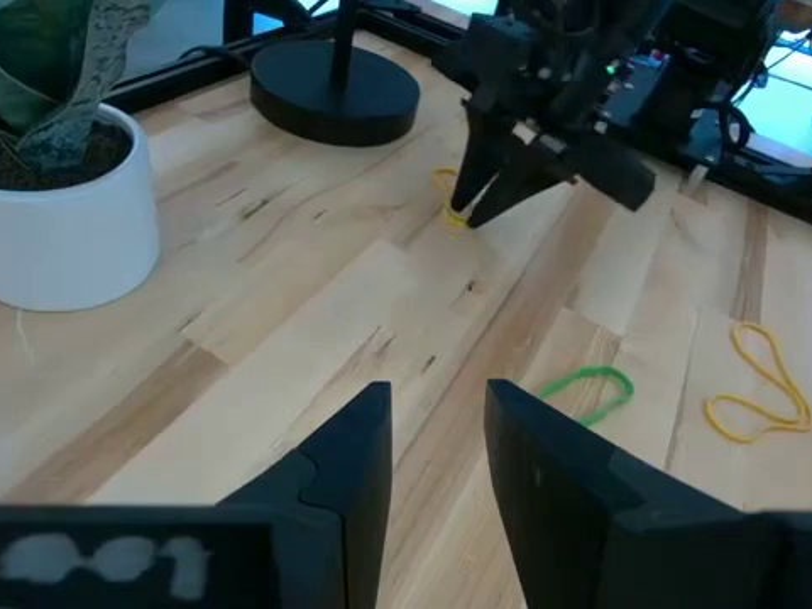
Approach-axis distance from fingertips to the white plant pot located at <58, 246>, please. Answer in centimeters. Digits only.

15.9

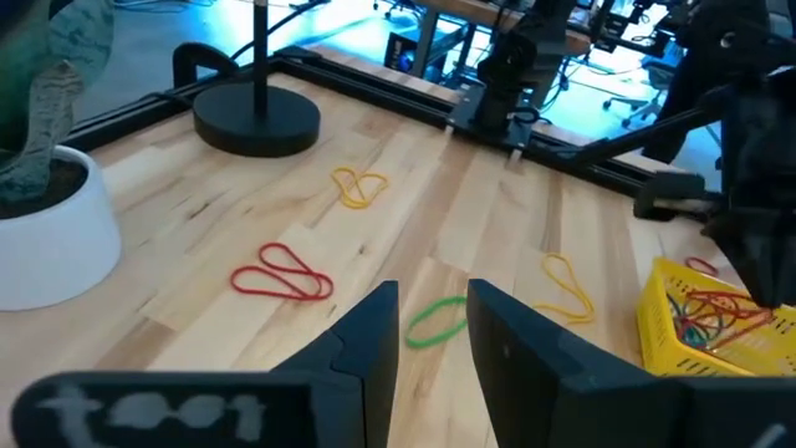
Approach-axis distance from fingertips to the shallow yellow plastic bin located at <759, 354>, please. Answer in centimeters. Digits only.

21.6

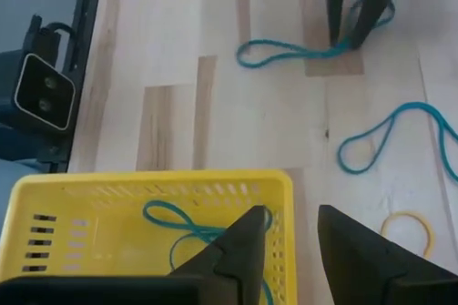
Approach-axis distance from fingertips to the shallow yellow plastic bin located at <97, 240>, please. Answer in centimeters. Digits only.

7.5

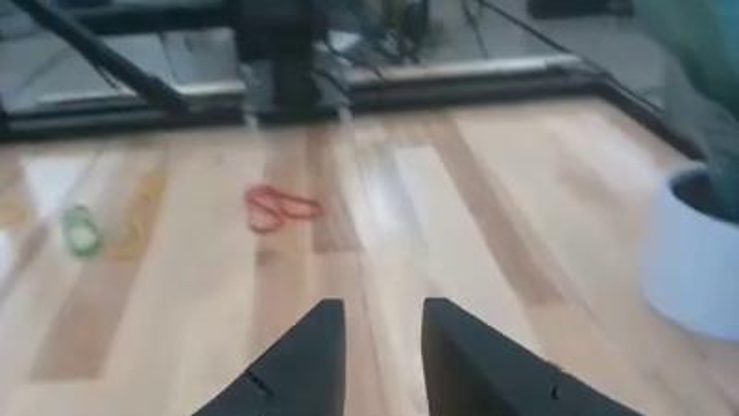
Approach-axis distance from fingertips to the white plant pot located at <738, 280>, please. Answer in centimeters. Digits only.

20.3

